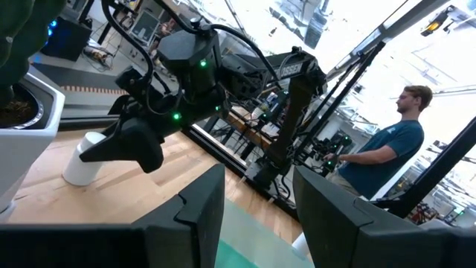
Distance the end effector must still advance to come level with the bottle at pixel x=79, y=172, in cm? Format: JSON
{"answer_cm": 19.1}
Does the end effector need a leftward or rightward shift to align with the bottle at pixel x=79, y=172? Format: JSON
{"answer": "left"}
